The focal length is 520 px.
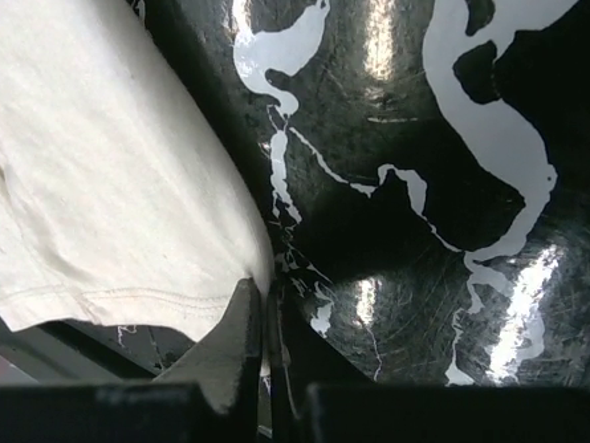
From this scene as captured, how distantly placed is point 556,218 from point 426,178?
0.077 feet

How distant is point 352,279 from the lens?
0.13 meters

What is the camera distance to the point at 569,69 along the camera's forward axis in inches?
3.01

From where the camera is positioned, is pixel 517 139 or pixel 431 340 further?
pixel 431 340

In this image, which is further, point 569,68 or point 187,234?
point 187,234

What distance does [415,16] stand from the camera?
0.08 meters

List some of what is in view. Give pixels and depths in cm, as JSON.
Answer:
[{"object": "cream t-shirt", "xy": [41, 138], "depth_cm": 15.1}]

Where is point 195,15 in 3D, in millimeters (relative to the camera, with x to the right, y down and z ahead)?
(-20, -42, 105)

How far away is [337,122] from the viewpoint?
0.341ft

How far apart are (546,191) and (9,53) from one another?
0.13 metres

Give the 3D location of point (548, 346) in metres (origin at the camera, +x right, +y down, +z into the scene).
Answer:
(0.054, 0.027, 0.113)

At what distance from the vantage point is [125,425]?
3.2 centimetres

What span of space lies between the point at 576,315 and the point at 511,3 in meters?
0.06

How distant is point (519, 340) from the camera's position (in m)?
0.12

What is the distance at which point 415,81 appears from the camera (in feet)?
0.29

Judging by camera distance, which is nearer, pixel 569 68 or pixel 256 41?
pixel 569 68

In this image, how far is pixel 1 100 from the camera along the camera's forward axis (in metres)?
0.15

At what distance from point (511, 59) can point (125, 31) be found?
0.257 ft
